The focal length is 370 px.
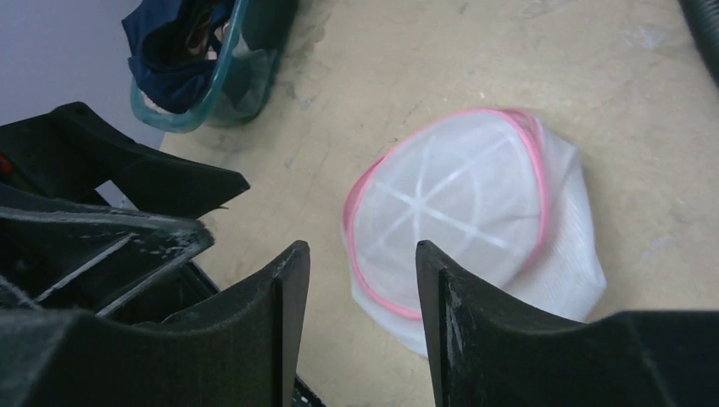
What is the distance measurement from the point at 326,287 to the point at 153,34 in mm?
328

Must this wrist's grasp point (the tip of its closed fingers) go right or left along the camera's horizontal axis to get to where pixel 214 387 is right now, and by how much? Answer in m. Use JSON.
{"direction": "left", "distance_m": 0.023}

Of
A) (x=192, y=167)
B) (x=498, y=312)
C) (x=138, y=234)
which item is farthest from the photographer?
(x=192, y=167)

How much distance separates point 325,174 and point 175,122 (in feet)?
0.62

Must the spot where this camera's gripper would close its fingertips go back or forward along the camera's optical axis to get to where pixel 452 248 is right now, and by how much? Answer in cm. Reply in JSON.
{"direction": "forward", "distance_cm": 8.2}

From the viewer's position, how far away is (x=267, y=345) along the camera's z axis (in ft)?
0.28

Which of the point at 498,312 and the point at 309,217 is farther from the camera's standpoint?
the point at 309,217

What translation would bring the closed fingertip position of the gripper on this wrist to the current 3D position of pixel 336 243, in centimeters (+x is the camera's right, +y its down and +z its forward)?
(-2.7, 1.7, 20.3)

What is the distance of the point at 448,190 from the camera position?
0.24 m

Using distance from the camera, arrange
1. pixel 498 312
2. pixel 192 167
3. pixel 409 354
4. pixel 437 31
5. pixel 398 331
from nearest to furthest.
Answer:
pixel 498 312, pixel 192 167, pixel 398 331, pixel 409 354, pixel 437 31

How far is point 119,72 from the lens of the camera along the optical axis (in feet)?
1.91

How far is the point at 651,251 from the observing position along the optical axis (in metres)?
0.21

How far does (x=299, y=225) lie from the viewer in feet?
1.27

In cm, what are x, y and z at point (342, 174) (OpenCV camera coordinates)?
(-2.3, -3.5, 36.2)

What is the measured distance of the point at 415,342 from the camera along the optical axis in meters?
0.25

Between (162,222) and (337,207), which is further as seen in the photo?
(337,207)

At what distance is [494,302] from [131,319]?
46.3 cm

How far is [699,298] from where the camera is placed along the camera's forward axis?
0.19 metres

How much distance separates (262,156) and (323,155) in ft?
0.34

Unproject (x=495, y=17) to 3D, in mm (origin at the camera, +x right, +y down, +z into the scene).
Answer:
(104, -155, 294)

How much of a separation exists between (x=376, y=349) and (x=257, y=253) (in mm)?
188

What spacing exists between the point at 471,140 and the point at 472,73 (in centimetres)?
8.7

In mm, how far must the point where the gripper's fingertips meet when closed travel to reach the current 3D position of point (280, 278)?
54

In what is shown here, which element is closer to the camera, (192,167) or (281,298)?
(281,298)

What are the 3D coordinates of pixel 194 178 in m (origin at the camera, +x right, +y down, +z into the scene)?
(-0.110, -0.020, 0.234)

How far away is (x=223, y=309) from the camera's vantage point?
0.256 ft

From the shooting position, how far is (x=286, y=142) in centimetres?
42.4
